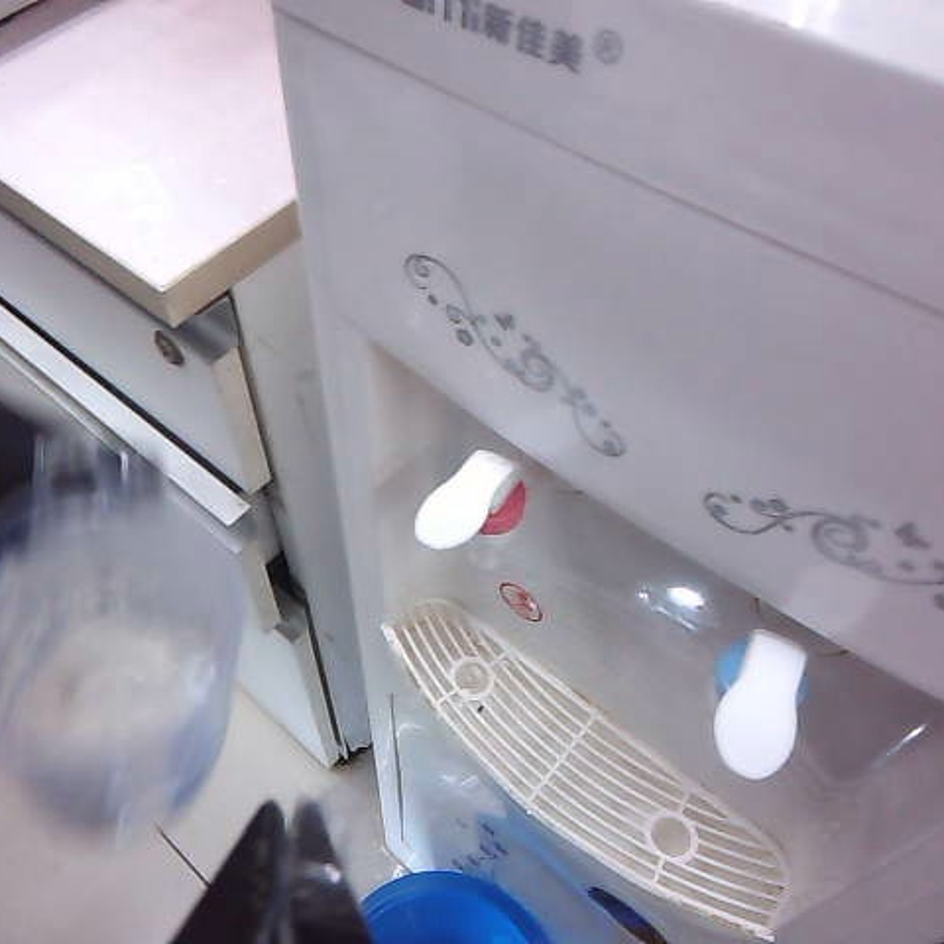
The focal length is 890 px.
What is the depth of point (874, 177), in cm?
15.8
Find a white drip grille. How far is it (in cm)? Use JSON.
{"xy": [577, 771], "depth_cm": 44.8}
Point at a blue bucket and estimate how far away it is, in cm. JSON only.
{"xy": [423, 905], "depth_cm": 79.1}
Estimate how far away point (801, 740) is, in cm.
34.8
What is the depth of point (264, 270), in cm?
46.0
